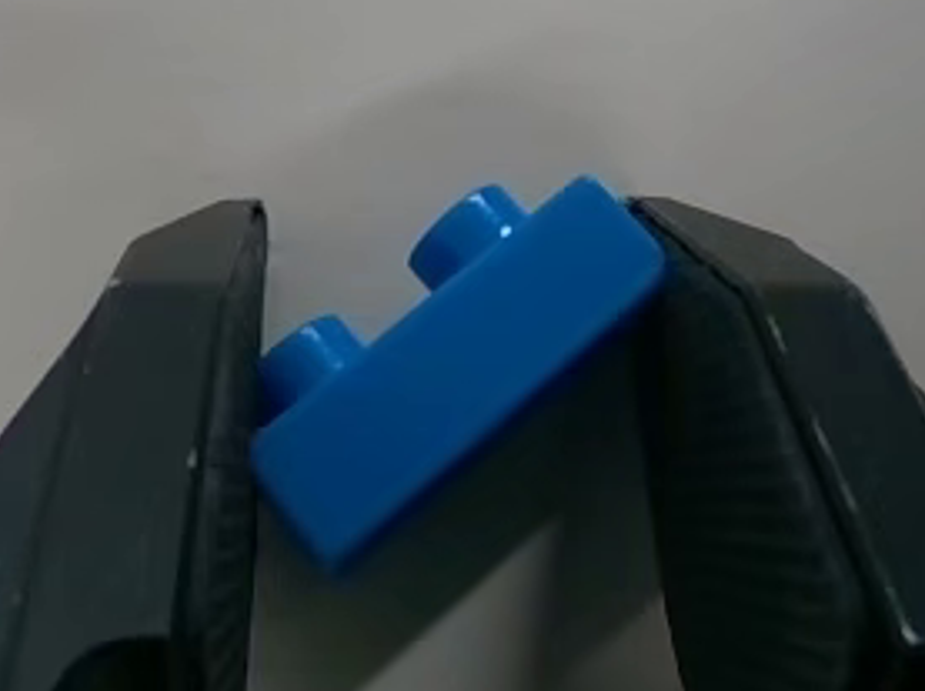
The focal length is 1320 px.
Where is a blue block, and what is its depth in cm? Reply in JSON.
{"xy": [375, 418], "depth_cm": 9.4}
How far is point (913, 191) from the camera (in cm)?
10.2
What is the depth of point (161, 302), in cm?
8.5
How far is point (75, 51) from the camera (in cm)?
11.9
